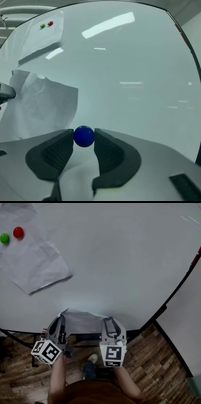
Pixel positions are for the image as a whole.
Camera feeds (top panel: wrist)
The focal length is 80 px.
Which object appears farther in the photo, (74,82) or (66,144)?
(74,82)

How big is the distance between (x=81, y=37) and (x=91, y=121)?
0.734 feet

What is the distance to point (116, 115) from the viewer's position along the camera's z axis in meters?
0.14

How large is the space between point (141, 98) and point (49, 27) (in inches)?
16.49

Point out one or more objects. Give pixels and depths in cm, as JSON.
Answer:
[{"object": "blue magnet", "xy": [83, 136], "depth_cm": 10.4}]

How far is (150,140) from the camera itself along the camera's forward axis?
13.5cm

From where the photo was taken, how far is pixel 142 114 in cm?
14.3

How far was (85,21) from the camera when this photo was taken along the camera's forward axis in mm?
196

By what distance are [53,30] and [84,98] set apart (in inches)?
11.52

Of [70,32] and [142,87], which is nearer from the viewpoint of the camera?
[142,87]

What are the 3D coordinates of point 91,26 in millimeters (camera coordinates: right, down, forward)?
(-20, -233, 188)

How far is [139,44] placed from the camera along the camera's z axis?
168 millimetres

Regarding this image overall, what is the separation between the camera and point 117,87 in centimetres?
15.3

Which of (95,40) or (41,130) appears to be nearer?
(41,130)

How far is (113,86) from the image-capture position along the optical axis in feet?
0.50

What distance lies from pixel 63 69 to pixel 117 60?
0.420ft

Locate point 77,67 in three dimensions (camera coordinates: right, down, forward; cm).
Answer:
(-5.2, -7.4, 16.4)

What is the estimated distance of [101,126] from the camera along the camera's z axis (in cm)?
14.1
